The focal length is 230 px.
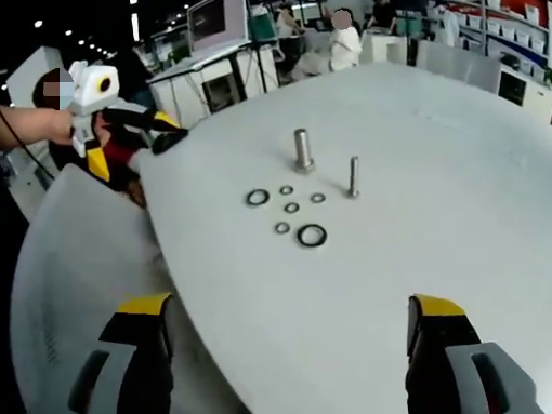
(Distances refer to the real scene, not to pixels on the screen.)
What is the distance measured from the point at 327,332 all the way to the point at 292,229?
126 millimetres

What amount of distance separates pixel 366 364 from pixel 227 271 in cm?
16.9

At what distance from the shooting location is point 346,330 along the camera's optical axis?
6.87 inches

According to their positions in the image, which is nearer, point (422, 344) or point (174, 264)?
point (422, 344)

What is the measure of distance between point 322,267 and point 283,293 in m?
0.05

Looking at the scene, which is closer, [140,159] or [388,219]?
[388,219]

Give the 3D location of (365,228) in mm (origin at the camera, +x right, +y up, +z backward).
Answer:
(102, -25, -249)

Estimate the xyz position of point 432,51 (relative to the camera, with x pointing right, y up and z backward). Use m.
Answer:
(0.737, 0.727, -0.705)

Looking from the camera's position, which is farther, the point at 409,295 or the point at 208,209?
the point at 208,209

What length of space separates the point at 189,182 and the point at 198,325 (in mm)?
254

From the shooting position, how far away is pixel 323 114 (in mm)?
487

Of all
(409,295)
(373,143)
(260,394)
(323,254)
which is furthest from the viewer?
(373,143)

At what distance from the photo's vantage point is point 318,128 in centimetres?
44.0

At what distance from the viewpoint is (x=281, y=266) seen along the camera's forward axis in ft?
0.77

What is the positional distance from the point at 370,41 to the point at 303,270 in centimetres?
338.8

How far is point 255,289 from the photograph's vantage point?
0.727ft

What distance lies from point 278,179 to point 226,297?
0.614 ft

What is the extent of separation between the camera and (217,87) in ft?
8.45

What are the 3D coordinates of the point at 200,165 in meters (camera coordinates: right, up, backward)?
(-0.142, 0.077, -0.413)

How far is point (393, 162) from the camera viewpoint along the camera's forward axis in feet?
1.06

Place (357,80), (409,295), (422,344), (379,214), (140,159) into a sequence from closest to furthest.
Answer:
(422,344)
(409,295)
(379,214)
(140,159)
(357,80)

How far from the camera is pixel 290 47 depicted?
250.3cm

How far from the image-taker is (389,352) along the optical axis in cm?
15.0
